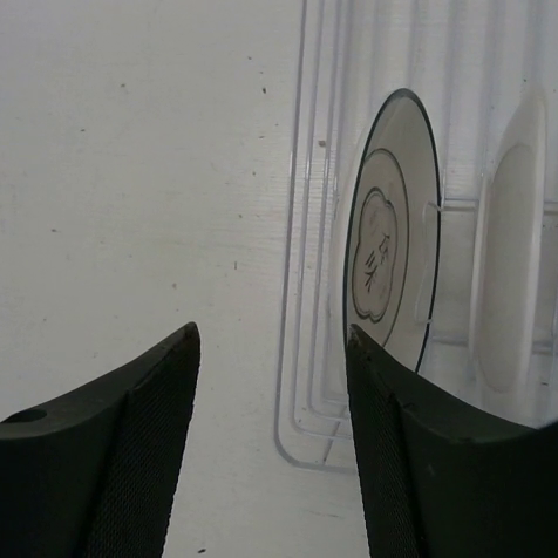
Along the approach vector, what's the offset from the TCP to the dish rack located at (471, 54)? Report lengths in inches. 11.7 inches
does the tool need to go right to center on the dish rack
Answer yes or no. Yes
